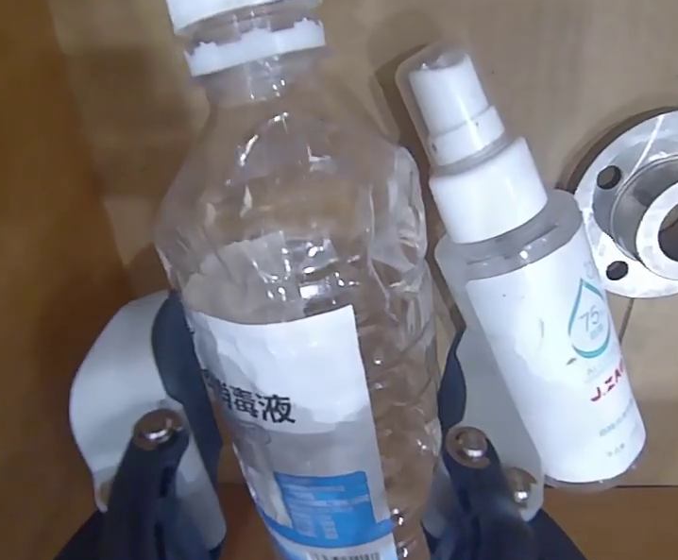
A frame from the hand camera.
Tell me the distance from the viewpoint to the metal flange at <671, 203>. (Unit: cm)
Roughly 12.6 centimeters from the viewpoint.
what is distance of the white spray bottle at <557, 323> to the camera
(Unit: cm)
The white spray bottle at <557, 323> sits about 11.9 centimeters away.
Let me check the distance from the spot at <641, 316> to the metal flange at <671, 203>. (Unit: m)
That's roughly 0.043 meters.
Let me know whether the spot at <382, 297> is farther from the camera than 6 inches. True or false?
False
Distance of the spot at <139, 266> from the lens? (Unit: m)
The spot at <139, 266> sits about 0.167 meters away.
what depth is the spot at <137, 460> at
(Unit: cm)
Maybe 7.7 centimeters.
